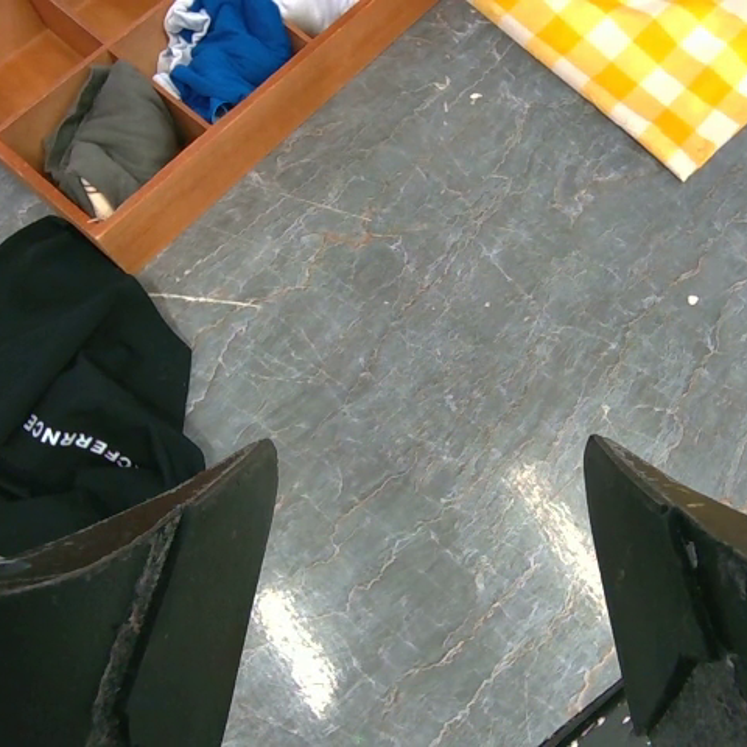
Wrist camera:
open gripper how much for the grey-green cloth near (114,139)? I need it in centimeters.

about 7.6 centimeters

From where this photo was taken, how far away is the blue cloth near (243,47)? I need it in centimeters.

about 35.7 centimeters

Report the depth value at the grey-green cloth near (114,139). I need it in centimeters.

about 33.9 centimeters

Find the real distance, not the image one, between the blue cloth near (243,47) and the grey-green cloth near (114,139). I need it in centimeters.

about 9.2 centimeters

